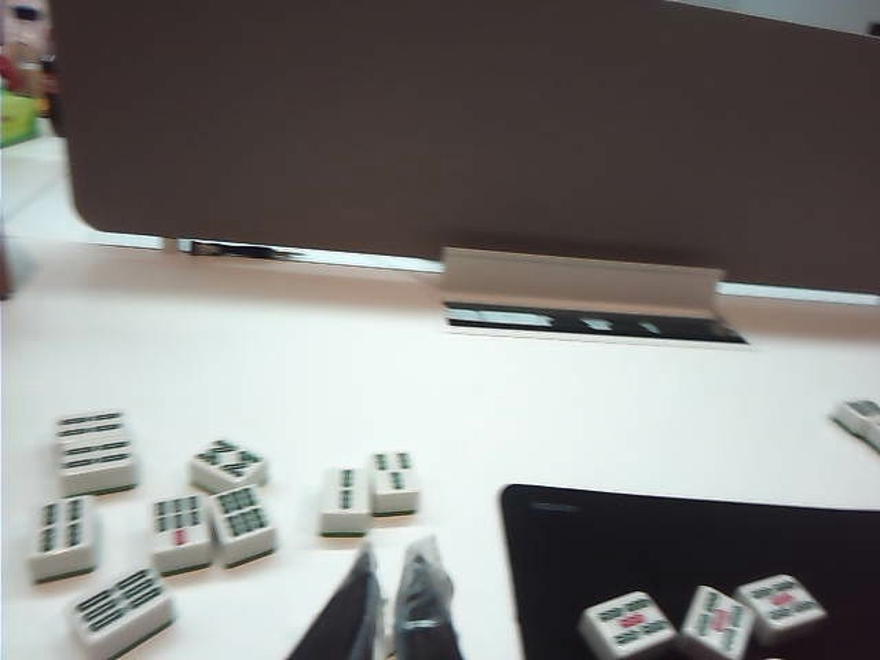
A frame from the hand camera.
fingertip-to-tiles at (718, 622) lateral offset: 16.8 cm right
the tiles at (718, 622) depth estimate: 37.8 cm
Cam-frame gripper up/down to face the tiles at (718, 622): down
